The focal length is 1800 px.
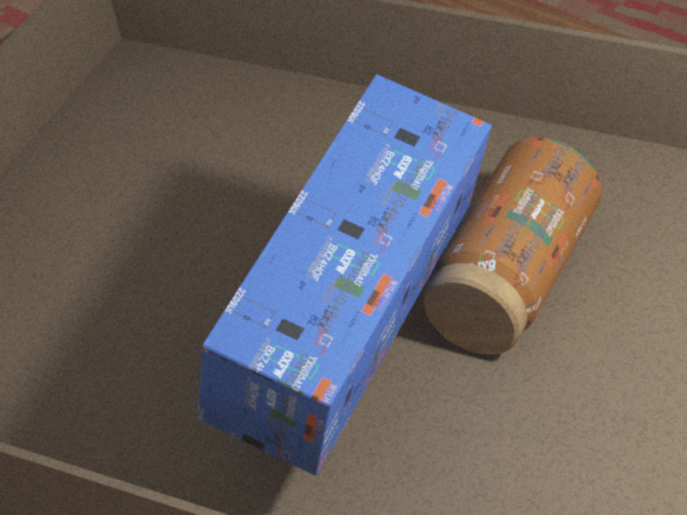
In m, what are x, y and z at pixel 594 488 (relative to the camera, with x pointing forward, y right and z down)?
(0.911, 0.127, 0.117)

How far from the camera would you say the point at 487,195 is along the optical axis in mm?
999

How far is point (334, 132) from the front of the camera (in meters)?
1.148

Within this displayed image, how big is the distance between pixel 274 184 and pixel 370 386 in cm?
18.8

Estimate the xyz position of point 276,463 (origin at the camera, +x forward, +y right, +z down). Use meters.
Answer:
(0.953, -0.035, 0.109)

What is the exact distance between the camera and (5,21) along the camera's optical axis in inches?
99.79

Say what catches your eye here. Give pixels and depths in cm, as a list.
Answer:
- box [340,275]: 88.6 cm

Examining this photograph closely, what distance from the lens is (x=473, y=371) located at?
0.981 meters

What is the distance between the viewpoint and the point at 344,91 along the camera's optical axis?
1.178m

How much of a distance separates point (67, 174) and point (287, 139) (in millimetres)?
143

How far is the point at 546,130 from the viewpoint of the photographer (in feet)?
3.677

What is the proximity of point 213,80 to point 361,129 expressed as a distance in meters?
0.289

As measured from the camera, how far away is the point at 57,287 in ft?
3.539

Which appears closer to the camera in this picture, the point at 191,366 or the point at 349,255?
the point at 349,255

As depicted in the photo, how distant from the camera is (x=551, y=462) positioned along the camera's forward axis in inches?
36.51

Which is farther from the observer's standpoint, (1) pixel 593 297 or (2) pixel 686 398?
(1) pixel 593 297

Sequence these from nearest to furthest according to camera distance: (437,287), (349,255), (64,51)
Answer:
(349,255) → (437,287) → (64,51)

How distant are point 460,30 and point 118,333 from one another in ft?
0.922
